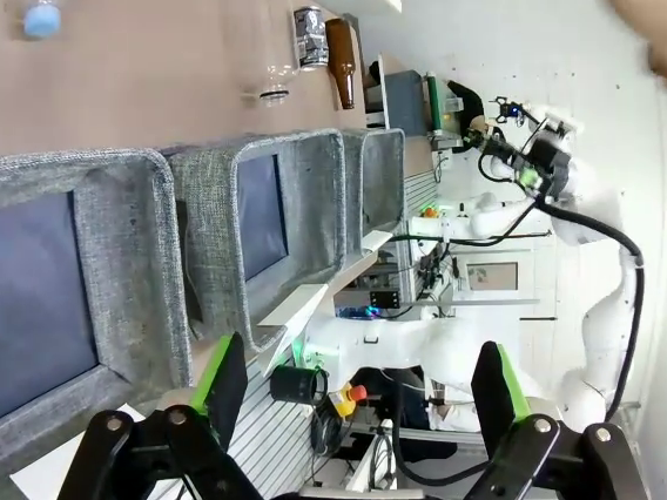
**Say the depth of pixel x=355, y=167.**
0.698 m.

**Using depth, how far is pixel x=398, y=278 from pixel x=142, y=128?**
1.758 m.

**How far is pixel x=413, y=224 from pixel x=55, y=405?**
1.892 m.

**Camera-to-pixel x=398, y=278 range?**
2.062 m.

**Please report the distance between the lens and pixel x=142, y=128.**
0.402 m.

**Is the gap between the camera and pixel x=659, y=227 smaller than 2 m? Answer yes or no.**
No.

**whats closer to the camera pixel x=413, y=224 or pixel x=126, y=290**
Pixel x=126, y=290.

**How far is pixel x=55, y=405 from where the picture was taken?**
0.291 m.

